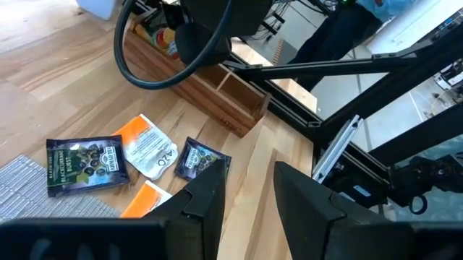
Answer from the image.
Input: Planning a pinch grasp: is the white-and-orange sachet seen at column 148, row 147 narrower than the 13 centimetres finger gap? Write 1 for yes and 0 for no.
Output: 1
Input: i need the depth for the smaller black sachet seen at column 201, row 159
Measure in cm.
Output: About 33.9 centimetres.
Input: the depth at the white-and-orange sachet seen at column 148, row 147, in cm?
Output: About 30.6 centimetres.
